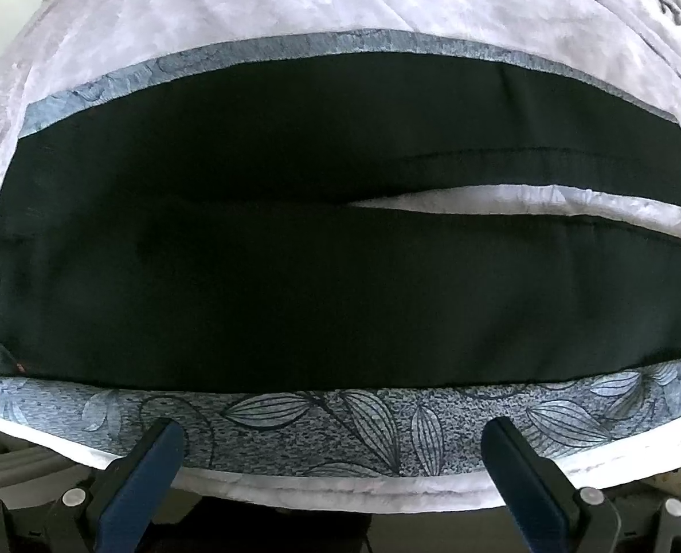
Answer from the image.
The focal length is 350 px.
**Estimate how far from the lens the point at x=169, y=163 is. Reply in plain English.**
I'd estimate 240 millimetres.

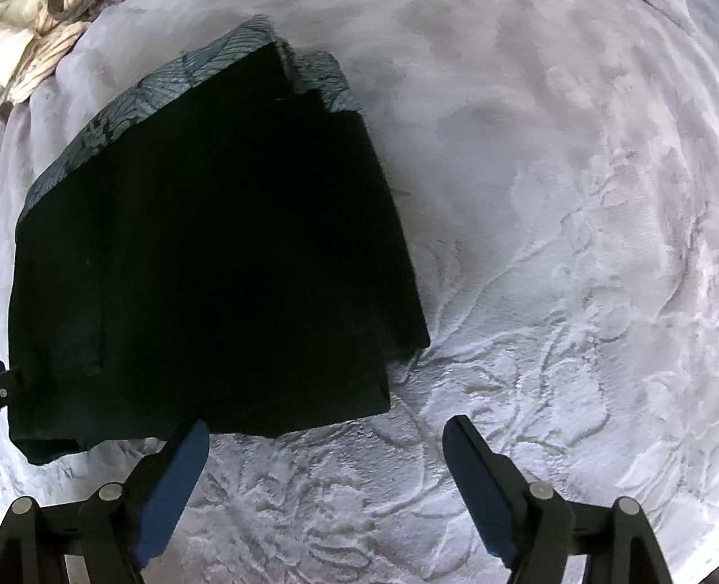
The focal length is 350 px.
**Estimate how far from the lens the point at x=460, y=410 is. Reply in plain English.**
I'd estimate 142 millimetres.

